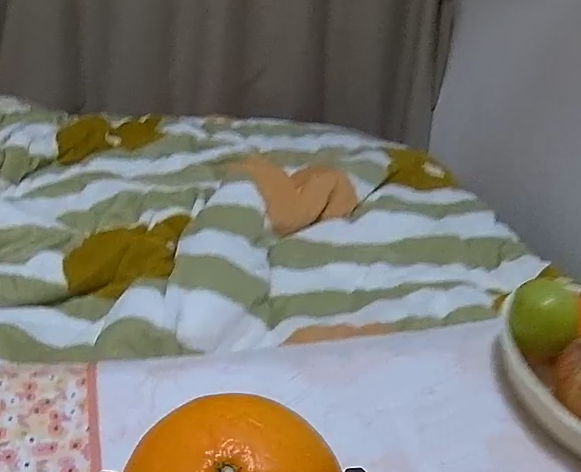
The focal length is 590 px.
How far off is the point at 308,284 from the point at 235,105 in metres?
0.797

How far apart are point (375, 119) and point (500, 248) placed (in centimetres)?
75.7

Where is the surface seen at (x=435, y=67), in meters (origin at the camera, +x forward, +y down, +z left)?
(1.443, -0.445, -0.374)

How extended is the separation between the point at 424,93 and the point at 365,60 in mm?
180

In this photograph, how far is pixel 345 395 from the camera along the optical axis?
1.135 feet

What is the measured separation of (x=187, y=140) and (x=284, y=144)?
21.4 cm

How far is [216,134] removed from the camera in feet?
4.029

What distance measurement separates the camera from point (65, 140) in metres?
1.071

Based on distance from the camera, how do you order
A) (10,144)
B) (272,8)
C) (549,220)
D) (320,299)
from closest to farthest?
(320,299)
(10,144)
(549,220)
(272,8)

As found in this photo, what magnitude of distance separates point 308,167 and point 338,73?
21.71 inches

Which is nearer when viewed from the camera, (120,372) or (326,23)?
(120,372)

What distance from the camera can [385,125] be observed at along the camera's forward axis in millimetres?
1621

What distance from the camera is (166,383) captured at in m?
0.329

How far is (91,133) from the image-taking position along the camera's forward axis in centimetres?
112.2

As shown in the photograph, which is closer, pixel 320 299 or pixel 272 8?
pixel 320 299

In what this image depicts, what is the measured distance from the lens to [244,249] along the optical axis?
30.36 inches

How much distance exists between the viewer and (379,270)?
2.819 ft

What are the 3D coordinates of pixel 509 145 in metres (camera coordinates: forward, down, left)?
(1.240, -0.217, -0.488)

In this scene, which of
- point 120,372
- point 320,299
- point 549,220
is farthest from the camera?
point 549,220

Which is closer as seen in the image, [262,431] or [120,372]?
[262,431]

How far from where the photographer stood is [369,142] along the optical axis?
130.3 centimetres

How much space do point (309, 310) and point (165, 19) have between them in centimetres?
90.7

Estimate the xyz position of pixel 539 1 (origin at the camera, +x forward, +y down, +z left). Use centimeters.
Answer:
(109.8, -51.8, -53.0)
